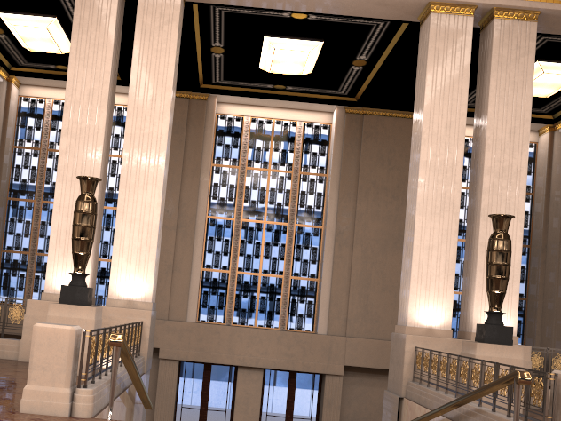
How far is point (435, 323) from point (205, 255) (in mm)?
8413

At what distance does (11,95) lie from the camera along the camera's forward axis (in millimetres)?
19164

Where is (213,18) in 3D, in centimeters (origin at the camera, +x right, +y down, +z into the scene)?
(-127, -361, 1489)

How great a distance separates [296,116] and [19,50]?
6.96m

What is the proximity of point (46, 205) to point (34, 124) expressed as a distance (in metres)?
2.12

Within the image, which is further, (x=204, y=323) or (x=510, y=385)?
(x=204, y=323)

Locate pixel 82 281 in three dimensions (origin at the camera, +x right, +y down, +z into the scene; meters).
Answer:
(-2.80, 1.00, 10.88)

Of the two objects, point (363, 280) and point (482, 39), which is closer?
point (482, 39)

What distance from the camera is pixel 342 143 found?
1973cm

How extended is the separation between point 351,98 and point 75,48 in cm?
855

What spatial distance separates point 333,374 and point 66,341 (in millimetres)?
12416

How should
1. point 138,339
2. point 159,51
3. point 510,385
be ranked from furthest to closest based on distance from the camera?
point 159,51 → point 138,339 → point 510,385

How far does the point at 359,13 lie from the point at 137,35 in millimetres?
3862

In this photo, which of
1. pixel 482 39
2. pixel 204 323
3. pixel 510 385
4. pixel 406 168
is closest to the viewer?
pixel 510 385

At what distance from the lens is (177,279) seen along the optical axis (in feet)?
62.2

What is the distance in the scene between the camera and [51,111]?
1984cm

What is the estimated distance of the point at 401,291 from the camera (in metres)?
13.1

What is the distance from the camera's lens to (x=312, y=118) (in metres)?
20.3

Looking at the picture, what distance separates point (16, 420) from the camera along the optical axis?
634cm

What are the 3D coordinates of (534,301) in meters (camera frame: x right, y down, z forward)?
(6.24, 2.26, 19.74)

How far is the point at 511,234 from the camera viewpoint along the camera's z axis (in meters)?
12.8

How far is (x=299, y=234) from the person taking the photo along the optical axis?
786 inches

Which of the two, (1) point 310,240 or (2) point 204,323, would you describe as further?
(1) point 310,240
